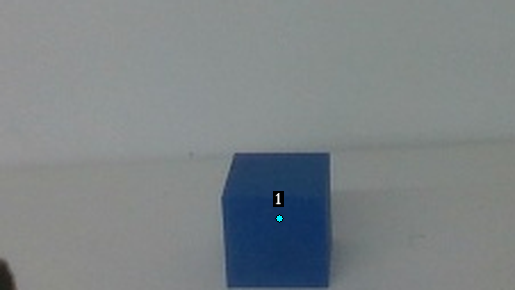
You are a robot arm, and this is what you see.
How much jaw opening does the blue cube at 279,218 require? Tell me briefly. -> Around 5.1 cm across.
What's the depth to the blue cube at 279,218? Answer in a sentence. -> I'd say 50.1 cm.
